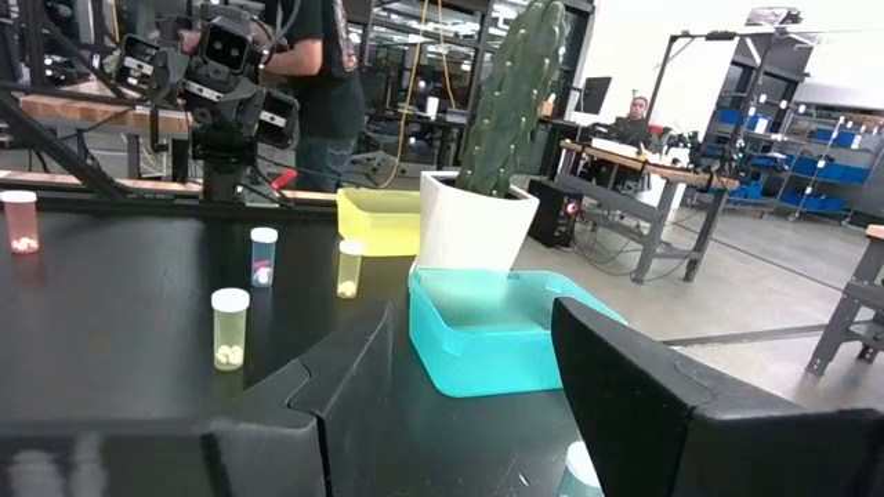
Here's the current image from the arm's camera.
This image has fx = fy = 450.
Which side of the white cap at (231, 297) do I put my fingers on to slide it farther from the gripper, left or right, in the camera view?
Right.
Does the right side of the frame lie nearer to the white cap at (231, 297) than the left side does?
No.
